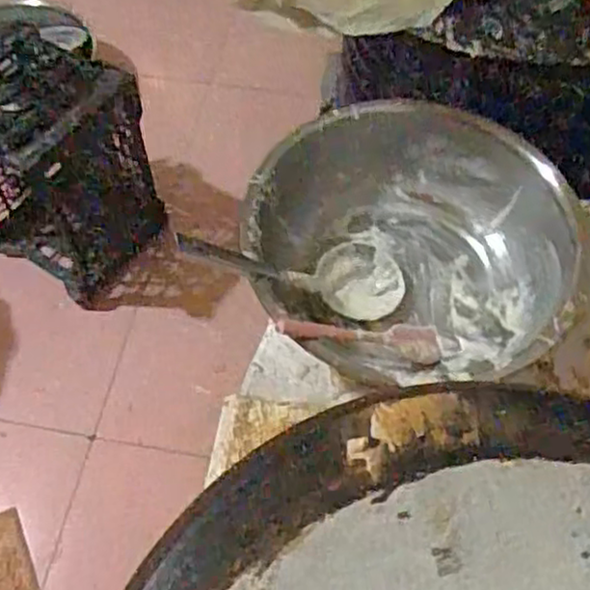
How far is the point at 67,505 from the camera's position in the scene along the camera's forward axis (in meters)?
1.36

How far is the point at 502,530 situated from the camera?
1.547 feet

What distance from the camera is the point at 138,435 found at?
56.09 inches

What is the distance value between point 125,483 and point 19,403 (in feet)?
0.99

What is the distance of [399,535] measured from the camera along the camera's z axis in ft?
1.55

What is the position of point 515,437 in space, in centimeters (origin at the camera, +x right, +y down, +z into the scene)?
(15.4, 9.9, 50.5)

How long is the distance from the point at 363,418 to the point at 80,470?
3.349 feet

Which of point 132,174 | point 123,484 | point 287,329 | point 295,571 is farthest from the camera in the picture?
point 132,174

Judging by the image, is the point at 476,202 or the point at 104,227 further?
the point at 104,227

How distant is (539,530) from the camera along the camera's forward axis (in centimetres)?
47.0

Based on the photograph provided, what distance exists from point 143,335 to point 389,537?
1132mm

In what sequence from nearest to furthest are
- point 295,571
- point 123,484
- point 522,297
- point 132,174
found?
point 295,571, point 522,297, point 123,484, point 132,174

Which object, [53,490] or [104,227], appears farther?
[104,227]

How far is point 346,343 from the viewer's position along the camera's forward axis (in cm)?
81.2

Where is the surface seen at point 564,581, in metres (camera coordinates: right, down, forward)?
(0.168, 0.179, 0.455)

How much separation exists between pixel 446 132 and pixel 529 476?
538 mm

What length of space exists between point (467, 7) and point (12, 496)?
3.853 feet

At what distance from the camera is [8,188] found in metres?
1.52

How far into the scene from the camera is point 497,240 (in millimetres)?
931

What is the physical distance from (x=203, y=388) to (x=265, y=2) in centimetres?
76.3

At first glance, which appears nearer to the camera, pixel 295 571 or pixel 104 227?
pixel 295 571

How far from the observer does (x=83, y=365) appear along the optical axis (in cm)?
151.7

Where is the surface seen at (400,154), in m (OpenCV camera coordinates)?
(0.138, -0.184, 0.932)
